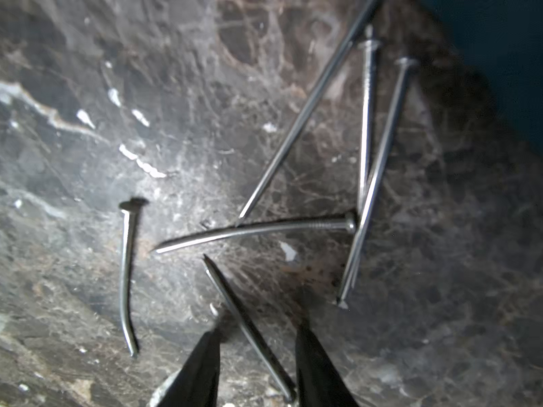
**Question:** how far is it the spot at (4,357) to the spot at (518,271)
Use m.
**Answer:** 0.231 m or so.

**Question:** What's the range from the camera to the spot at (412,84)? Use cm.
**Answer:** Its depth is about 6.7 cm.

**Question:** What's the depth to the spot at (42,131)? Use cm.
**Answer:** 7.3 cm.

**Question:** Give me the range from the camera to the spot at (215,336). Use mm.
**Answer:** Close to 85 mm.

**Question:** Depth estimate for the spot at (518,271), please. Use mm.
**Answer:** Approximately 84 mm.

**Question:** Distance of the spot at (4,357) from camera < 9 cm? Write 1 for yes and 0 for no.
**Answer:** 0

